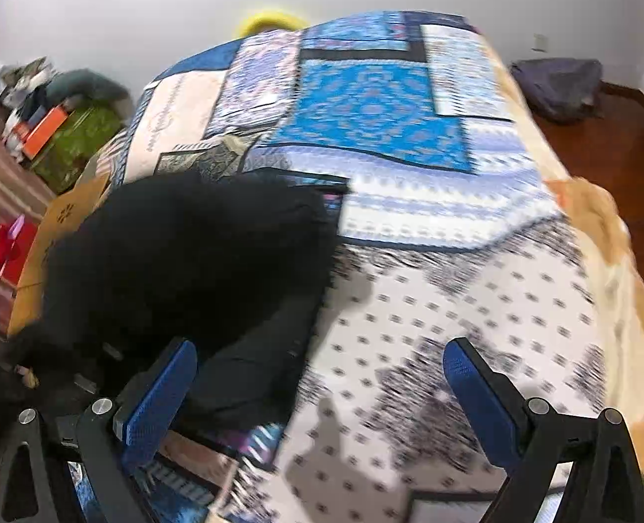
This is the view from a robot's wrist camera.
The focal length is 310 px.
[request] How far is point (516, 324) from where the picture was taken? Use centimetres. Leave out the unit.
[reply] 17.5
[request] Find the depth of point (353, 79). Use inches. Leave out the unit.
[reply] 17.4
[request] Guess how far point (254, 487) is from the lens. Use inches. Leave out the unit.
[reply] 6.4
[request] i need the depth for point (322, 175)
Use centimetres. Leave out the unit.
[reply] 31.6
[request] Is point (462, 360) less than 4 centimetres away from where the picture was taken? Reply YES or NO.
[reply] NO.
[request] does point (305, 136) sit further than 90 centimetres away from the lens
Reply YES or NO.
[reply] NO.
